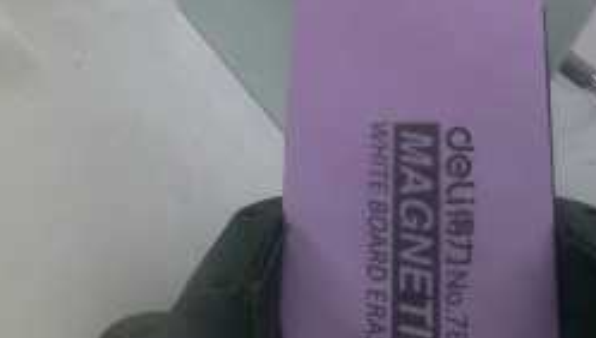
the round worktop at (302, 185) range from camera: not in the image
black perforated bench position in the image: no black perforated bench visible
the spot at (238, 255) depth estimate: 77 mm
eraser visible: true
